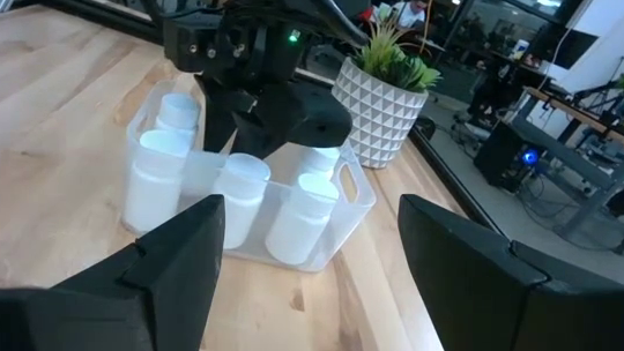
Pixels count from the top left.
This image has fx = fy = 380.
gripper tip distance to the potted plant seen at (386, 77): 0.443 m
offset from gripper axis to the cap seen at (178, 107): left 0.104 m and down 0.025 m
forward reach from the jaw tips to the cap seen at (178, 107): 0.228 m
